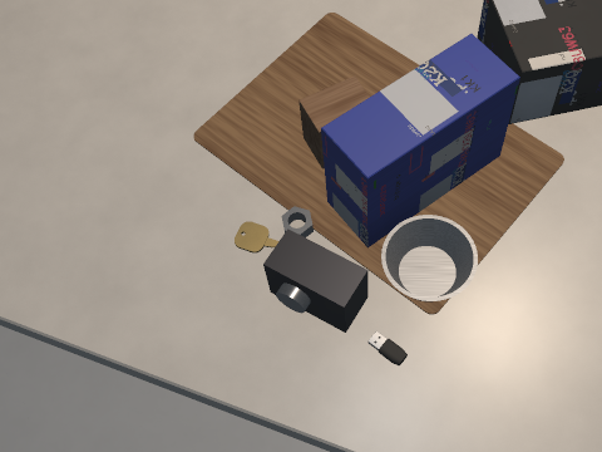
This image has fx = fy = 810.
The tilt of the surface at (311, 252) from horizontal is 0°.
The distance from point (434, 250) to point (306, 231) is 11.5 cm.
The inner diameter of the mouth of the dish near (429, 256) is 7.4 cm.
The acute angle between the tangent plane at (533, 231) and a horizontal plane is 0°.
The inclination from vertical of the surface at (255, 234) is 90°.
